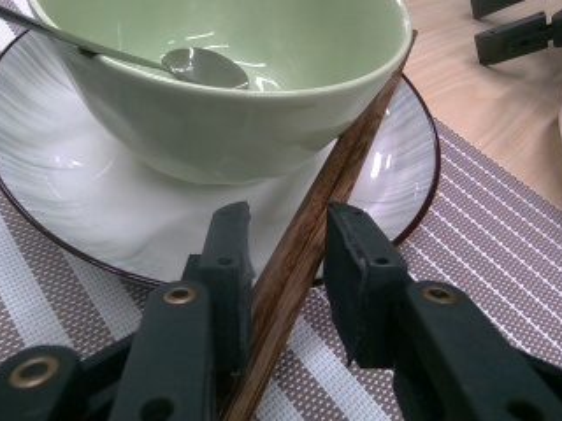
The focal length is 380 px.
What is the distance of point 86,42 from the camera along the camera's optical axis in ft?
0.279

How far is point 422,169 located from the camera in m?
0.159

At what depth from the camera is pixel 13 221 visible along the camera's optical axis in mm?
135

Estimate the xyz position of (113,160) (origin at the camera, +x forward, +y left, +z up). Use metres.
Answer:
(0.152, 0.069, 0.021)

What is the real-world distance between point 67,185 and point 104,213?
0.019 metres

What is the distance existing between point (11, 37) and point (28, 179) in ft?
0.416

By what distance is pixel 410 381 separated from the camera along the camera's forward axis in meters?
0.070

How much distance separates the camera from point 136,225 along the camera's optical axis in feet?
0.449

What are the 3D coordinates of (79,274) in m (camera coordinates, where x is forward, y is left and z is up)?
(0.130, 0.072, -0.023)

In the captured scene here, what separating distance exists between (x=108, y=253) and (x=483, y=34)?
285mm

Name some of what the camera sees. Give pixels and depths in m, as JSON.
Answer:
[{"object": "white plate", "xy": [81, 193], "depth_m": 0.138}, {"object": "green bowl", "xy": [230, 113], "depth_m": 0.094}, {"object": "brown wooden chopstick", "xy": [345, 167], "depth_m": 0.126}, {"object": "metal spoon", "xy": [204, 65], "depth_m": 0.173}]

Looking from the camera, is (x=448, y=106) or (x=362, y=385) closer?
(x=362, y=385)

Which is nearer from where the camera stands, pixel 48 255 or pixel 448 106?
pixel 48 255

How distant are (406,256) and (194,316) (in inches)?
4.94

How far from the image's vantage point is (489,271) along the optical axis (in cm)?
17.3

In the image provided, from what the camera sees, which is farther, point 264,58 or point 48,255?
point 264,58

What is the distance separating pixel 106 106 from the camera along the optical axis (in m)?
0.103

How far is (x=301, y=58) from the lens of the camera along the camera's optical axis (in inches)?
7.11
